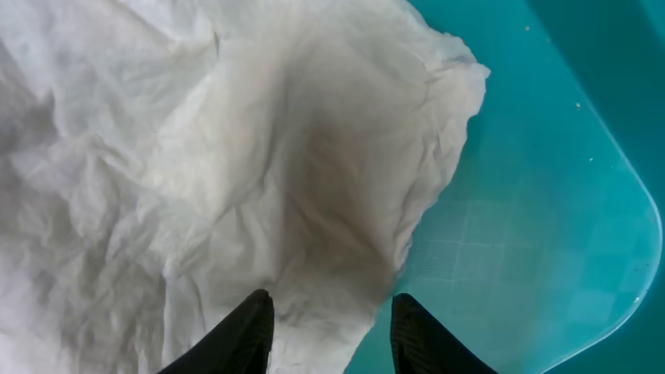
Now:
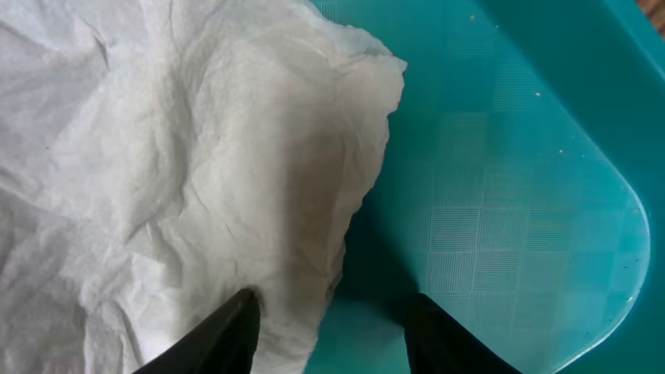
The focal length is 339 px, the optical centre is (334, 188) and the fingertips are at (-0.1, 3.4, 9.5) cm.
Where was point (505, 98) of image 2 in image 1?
[550, 107]
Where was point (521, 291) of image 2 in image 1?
[539, 285]
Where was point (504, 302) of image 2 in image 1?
[523, 294]
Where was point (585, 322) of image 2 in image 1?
[593, 318]
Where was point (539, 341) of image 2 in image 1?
[550, 332]
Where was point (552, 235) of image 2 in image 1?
[574, 236]
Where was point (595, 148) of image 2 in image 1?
[623, 159]
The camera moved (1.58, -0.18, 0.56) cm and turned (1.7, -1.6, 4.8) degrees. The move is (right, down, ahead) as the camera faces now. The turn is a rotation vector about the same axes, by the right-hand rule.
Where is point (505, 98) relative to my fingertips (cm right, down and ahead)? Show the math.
Match in image 1: (550, 107)
Lens distortion: small
Without the rotation = (550, 107) rotated by (-1.7, 1.6, -4.8) degrees = (555, 98)
Disparity in x = 555 - 505 = 50 px
Pixels from centre = 555 - 334 = 221 px
Depth = (focal length · move right - pixels from centre · move ahead) / disparity = (339 · 1.58 - 221 · 0.56) / 50 = (535.62 - 123.76) / 50 = 411.86 / 50 = 8.2 cm
Right of the camera = (x - centre x) · depth / focal length = (505 - 334) · 8.2 / 339 = 4.1 cm
Down from the camera = (y - centre y) · depth / focal length = (98 - 188) · 8.2 / 339 = -2.2 cm
Offset = (right, down, depth) - fingertips = (4.1, -2.2, 8.2) - (-0.1, 3.4, 9.5) = (4.2, -5.6, -1.3) cm
Would closing now pinch that exact spot? no
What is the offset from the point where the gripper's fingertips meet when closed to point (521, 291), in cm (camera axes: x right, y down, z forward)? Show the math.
Match in image 1: (539, 285)
Lens distortion: small
Without the rotation = (539, 285) rotated by (-1.7, 1.6, -4.8) degrees = (562, 279)
Disparity in x = 562 - 521 = 41 px
Pixels from centre = 562 - 334 = 228 px
Depth = (focal length · move right - pixels from centre · move ahead) / disparity = (339 · 1.58 - 228 · 0.56) / 41 = (535.62 - 127.68) / 41 = 407.94 / 41 = 9.9 cm
Right of the camera = (x - centre x) · depth / focal length = (521 - 334) · 9.9 / 339 = 5.5 cm
Down from the camera = (y - centre y) · depth / focal length = (291 - 188) · 9.9 / 339 = 3.0 cm
Offset = (right, down, depth) - fingertips = (5.5, 3.0, 9.9) - (-0.1, 3.4, 9.5) = (5.6, -0.4, 0.4) cm
Would closing now pinch that exact spot? no
